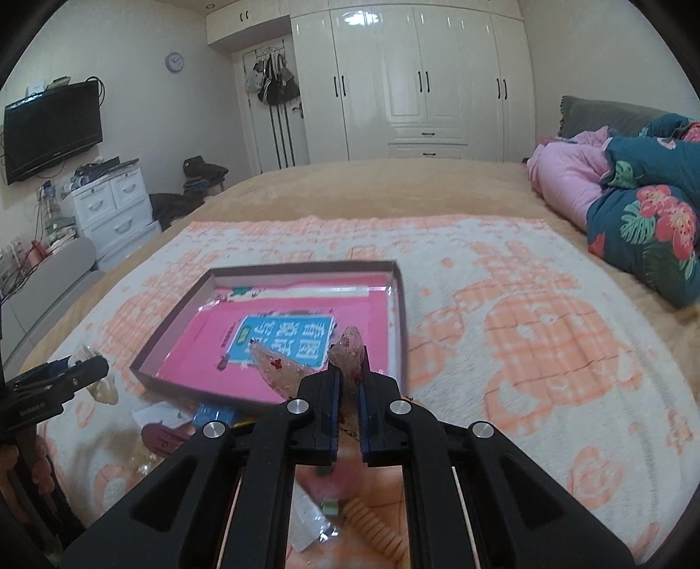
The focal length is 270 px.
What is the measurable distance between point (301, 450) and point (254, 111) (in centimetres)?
358.7

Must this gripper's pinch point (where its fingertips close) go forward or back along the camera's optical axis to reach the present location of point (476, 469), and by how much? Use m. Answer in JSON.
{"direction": "back", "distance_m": 0.080}

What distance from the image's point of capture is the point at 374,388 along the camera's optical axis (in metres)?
0.087

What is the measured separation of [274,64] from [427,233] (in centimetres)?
318.9

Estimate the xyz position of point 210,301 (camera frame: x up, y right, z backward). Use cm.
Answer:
(-2.3, -21.7, -38.8)

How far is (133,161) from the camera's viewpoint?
43.57 inches

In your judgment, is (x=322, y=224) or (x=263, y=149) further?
(x=263, y=149)

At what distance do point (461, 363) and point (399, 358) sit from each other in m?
0.064

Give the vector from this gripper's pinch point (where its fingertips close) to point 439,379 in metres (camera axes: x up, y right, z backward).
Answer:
(-0.051, 0.087, -0.105)

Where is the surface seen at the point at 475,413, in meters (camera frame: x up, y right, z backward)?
(-0.109, 0.110, -0.194)

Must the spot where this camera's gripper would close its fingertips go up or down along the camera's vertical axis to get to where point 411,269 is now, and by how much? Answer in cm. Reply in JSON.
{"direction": "up", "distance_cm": 6.4}

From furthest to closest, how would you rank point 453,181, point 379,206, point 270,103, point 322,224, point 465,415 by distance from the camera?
1. point 270,103
2. point 453,181
3. point 379,206
4. point 322,224
5. point 465,415

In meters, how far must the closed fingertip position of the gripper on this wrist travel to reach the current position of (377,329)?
0.181

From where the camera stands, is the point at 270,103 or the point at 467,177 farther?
the point at 270,103

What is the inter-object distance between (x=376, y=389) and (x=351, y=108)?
2680 millimetres

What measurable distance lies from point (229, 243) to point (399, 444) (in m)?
0.602

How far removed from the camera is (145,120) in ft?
4.427

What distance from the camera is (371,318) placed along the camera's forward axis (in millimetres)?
322

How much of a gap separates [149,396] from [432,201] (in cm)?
75.5

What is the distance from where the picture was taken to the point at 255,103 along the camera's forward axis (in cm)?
259.4

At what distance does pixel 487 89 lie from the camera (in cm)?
176.6

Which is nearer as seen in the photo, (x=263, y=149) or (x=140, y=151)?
(x=140, y=151)

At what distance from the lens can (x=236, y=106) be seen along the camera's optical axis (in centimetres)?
256.6

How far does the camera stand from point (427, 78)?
1.842 metres

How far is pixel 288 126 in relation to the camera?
8.933 ft

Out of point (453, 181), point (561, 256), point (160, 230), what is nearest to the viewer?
point (561, 256)

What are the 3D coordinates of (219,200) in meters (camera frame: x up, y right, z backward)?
(0.379, -0.556, -1.032)
